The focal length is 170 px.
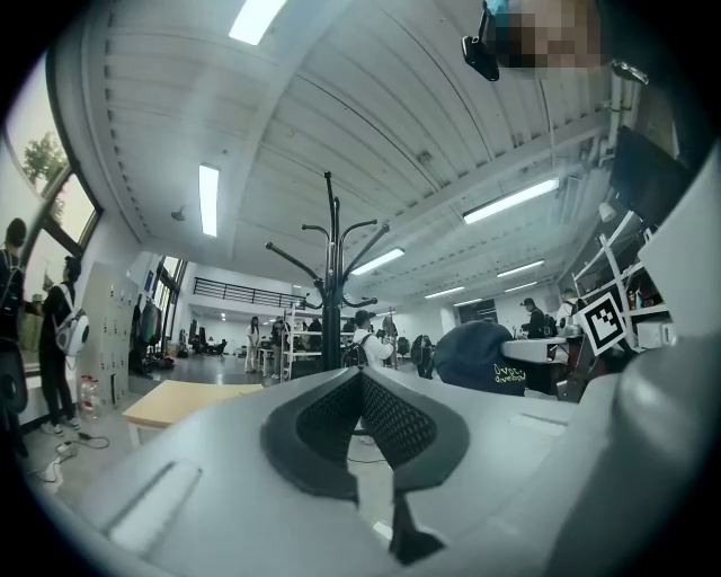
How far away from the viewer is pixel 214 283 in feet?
13.17

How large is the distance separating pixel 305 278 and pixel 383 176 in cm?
302.7

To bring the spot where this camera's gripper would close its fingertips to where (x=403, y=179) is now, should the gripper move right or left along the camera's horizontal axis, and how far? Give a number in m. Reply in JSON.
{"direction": "right", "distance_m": 0.480}

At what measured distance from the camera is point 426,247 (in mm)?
3053

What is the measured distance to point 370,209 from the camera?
2.13 m

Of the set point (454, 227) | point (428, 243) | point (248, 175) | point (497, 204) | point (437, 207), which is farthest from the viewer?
point (428, 243)

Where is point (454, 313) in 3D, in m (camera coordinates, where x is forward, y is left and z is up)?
(4.989, -3.011, -0.838)

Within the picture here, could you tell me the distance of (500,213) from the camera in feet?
6.74

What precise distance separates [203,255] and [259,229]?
5.627ft

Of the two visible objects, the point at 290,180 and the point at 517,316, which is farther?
the point at 517,316

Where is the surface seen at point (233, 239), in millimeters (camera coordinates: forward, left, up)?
(2273, 1992, 762)

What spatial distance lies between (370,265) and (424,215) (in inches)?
49.21

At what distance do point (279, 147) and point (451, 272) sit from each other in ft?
14.35

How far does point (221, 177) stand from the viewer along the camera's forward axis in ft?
4.50

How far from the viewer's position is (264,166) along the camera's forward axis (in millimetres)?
1388

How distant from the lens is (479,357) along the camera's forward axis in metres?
0.22

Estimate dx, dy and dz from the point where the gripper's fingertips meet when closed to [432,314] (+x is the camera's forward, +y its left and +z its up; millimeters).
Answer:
(4672, -2121, -758)

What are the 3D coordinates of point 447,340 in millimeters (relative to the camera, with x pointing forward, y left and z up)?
(264, -149, -91)

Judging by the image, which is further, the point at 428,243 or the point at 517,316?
the point at 517,316

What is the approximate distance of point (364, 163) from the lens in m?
1.49

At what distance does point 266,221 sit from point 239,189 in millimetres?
802

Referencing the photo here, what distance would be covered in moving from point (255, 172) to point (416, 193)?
185.3cm

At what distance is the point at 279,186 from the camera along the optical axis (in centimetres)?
166.8

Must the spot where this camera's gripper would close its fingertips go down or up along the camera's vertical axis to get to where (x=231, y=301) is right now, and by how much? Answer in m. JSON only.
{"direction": "down", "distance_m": 0.346}

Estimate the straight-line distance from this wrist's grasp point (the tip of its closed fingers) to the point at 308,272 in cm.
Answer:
41.3

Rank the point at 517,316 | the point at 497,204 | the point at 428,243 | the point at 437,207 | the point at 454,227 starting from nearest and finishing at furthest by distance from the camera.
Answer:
the point at 497,204 → the point at 437,207 → the point at 454,227 → the point at 428,243 → the point at 517,316

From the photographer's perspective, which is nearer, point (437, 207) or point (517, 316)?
point (437, 207)
